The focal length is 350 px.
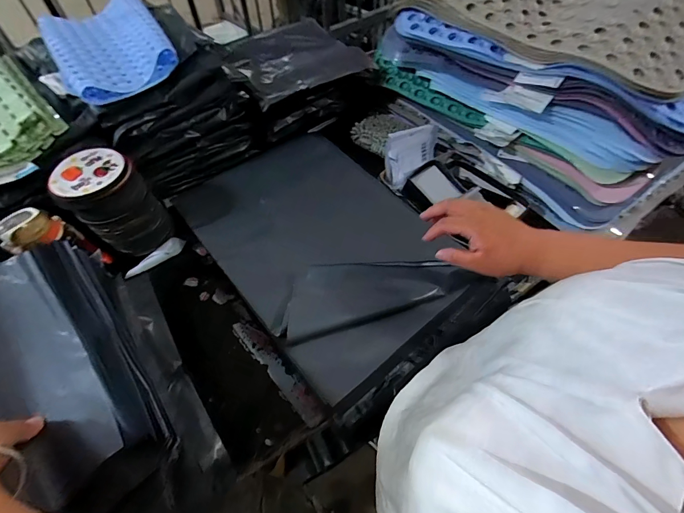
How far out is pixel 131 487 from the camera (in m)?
0.347

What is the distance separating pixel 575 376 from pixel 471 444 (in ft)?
0.248

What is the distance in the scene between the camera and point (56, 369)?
0.403m

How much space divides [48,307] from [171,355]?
0.558ft

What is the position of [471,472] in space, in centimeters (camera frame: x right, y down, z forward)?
(7.3, 12.1, 19.4)

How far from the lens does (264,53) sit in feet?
3.043

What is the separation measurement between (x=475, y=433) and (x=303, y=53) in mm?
1016

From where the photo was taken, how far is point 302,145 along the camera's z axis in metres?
0.874

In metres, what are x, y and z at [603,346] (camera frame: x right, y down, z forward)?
(0.162, 0.056, 0.215)

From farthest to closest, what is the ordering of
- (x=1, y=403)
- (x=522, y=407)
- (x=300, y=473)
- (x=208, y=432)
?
(x=300, y=473), (x=208, y=432), (x=1, y=403), (x=522, y=407)

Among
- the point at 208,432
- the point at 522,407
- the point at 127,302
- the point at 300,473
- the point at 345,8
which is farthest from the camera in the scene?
the point at 345,8

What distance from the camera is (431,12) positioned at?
0.759 metres

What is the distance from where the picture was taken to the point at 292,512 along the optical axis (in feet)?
3.705

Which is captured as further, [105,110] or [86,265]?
[105,110]

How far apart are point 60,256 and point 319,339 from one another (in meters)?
0.400

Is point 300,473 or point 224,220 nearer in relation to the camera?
point 224,220

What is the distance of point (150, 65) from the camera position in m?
0.690

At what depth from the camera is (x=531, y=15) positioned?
27.73 inches

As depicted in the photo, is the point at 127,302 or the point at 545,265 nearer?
the point at 545,265

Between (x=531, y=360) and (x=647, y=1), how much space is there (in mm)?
802

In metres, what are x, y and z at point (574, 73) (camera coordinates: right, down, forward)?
(0.435, -0.341, 0.649)

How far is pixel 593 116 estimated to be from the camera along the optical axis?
674 mm

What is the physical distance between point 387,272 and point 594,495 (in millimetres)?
497
